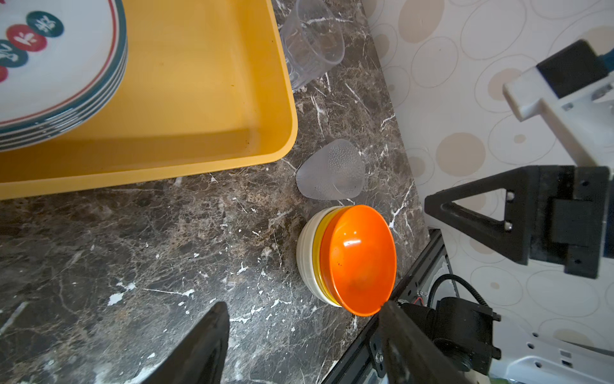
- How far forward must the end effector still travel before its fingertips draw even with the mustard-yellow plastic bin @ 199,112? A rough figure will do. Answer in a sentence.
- Along where the gripper points, the separation between its tips and the mustard-yellow plastic bin is 20 cm.
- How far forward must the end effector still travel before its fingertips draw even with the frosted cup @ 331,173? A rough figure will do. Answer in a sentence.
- Along where the gripper points, the separation between its tips and the frosted cup @ 331,173 is 18 cm.
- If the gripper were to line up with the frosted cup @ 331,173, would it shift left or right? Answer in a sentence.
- Horizontally, the frosted cup @ 331,173 is offset from the gripper to the right.
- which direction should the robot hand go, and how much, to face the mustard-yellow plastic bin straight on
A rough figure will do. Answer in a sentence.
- The gripper is lined up with the mustard-yellow plastic bin once it moves 12 cm to the left and 5 cm up.
